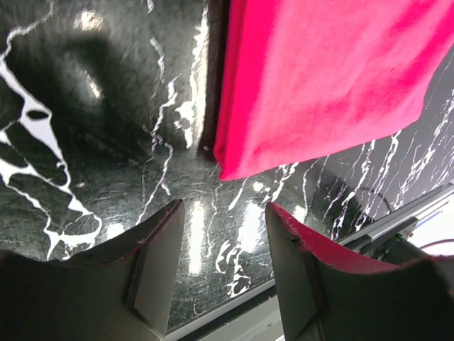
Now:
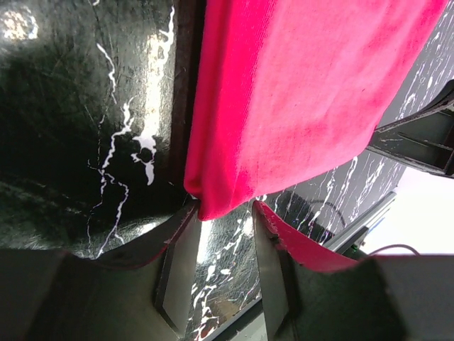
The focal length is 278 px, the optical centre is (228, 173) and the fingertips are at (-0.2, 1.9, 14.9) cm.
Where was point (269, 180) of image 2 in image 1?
[289, 151]
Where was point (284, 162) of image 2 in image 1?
[305, 135]
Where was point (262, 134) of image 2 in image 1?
[283, 110]
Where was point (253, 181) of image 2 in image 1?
[274, 150]
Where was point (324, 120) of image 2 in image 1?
[346, 98]
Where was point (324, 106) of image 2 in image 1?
[346, 86]
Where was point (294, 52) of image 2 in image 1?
[311, 37]
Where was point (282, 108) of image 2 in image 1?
[302, 87]
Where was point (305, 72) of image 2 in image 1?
[324, 54]
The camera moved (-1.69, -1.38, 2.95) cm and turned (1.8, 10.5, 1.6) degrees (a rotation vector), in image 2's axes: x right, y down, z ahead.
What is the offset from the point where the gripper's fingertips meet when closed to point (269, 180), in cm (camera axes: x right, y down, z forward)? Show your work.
Match in image 1: (289, 151)
Lens distortion: small
With the camera's turn undone = (289, 151) rotated by (-1.8, -10.5, -1.6) degrees = (237, 159)
Disparity in x = 237 − 269 = -32 px
Pixels from centre = 237 − 228 = 9 px
Depth = (focal length × move right − pixels from centre × move ahead) ÷ disparity = (278 × (-1.69) − 9 × 2.95) ÷ (-32) = (-469.82 − 26.55) ÷ (-32) = -496.37 ÷ (-32) = 15.5 cm
Right of the camera = (x − centre x) × depth ÷ focal length = (269 − 228) × 15.5 ÷ 278 = 2.3 cm
Down from the camera = (y − centre y) × depth ÷ focal length = (180 − 173) × 15.5 ÷ 278 = 0.4 cm
From the fingertips = (right, down, depth) − fingertips = (2.3, 0.4, 15.5) − (-0.2, 1.9, 14.9) = (2.5, -1.5, 0.6) cm
Between the fingers? no
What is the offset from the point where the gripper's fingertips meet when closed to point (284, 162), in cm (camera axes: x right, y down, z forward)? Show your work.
Match in image 1: (305, 135)
Lens distortion: small
With the camera's turn undone = (305, 135) rotated by (-1.8, -10.5, -1.6) degrees = (251, 144)
Disparity in x = 251 − 284 = -33 px
Pixels from centre = 251 − 228 = 23 px
Depth = (focal length × move right − pixels from centre × move ahead) ÷ disparity = (278 × (-1.69) − 23 × 2.95) ÷ (-33) = (-469.82 − 67.85) ÷ (-33) = -537.67 ÷ (-33) = 16.3 cm
Right of the camera = (x − centre x) × depth ÷ focal length = (284 − 228) × 16.3 ÷ 278 = 3.3 cm
Down from the camera = (y − centre y) × depth ÷ focal length = (162 − 173) × 16.3 ÷ 278 = -0.6 cm
From the fingertips = (right, down, depth) − fingertips = (3.3, -0.6, 16.3) − (-0.2, 1.9, 14.9) = (3.5, -2.5, 1.4) cm
Between the fingers? no
